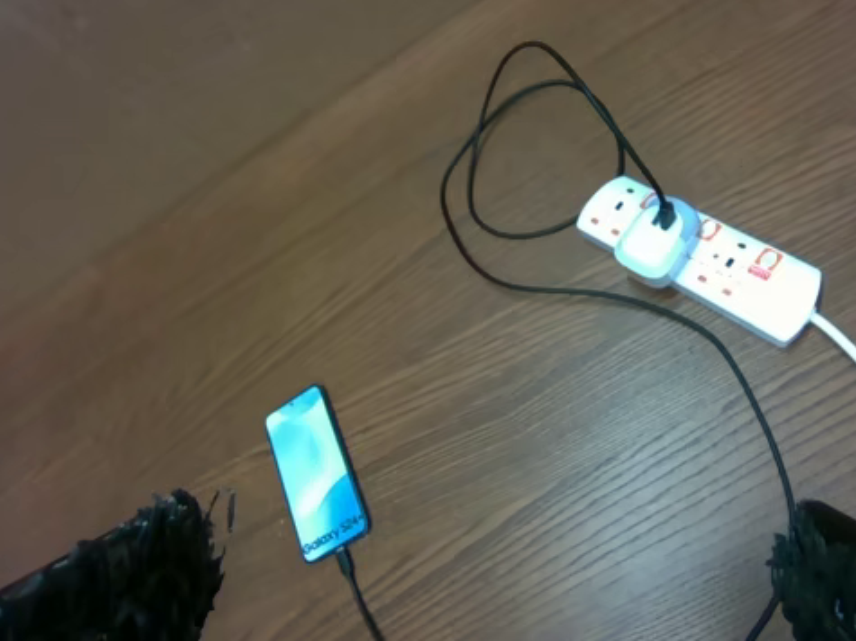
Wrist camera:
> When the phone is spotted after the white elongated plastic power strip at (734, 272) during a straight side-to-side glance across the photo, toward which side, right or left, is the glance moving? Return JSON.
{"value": "left"}
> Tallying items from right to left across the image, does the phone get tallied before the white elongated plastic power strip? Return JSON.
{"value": "no"}
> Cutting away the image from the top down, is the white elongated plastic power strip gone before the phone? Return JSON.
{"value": "yes"}
